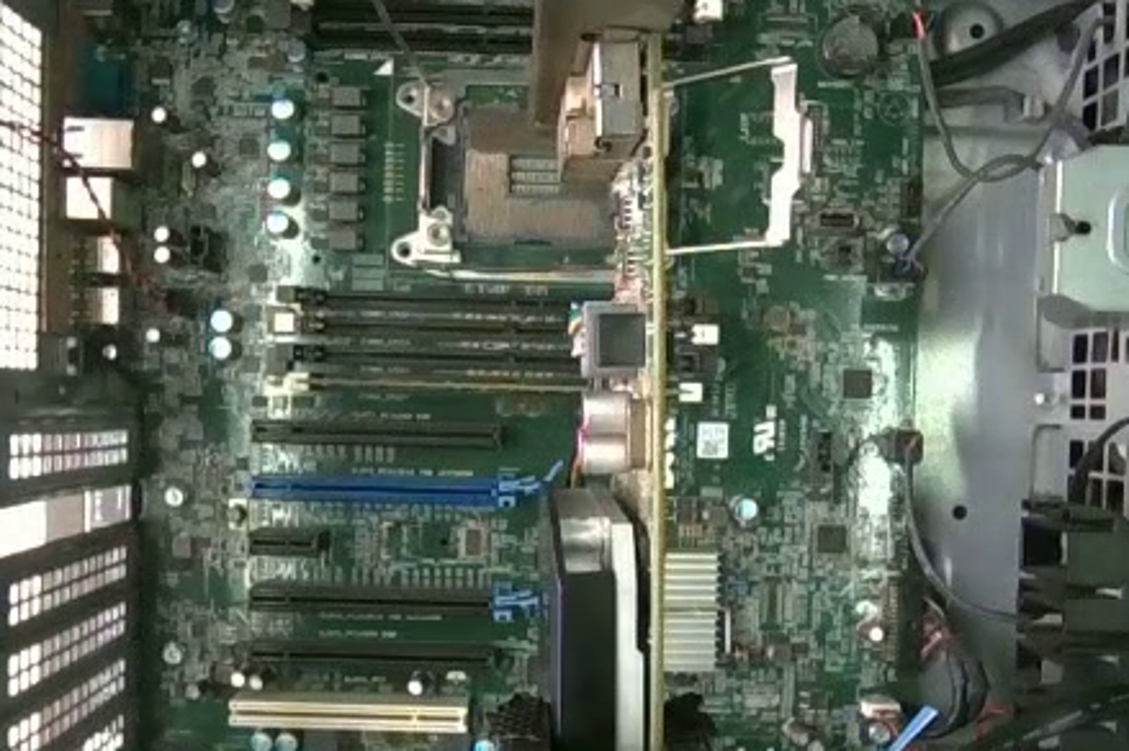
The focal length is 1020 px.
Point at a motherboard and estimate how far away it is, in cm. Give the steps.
Position in the image: (381, 322)
Edge pixels: (121, 368), (911, 354)
Size in pixels = sqrt((911 - 121)**2 + (368 - 354)**2) = 790 px
Physical size ~ 29.3 cm
Depth = focal length * physical size / size in pixels = 1020 * 29.3 / 790 = 37.8 cm
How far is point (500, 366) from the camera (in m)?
0.373
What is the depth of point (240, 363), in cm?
37.3
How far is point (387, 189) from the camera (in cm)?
37.2
